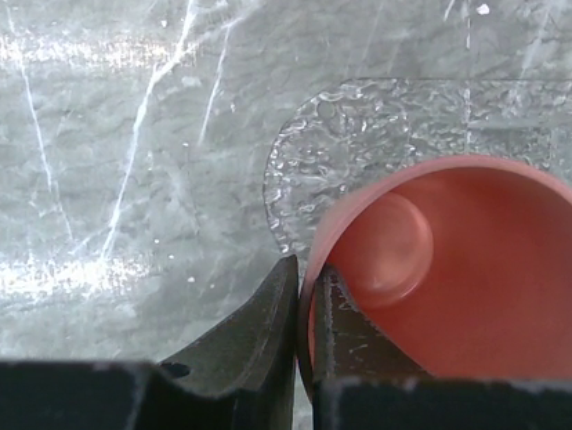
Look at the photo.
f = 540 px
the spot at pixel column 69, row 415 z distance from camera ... 34 millimetres
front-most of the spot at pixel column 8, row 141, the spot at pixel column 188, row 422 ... the spot at pixel column 188, row 422
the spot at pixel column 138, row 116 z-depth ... 267 millimetres
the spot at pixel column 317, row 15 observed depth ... 269 millimetres
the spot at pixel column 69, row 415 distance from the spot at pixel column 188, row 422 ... 11 millimetres
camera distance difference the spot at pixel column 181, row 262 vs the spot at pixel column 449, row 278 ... 71 millimetres
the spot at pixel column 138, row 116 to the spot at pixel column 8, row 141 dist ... 60 millimetres
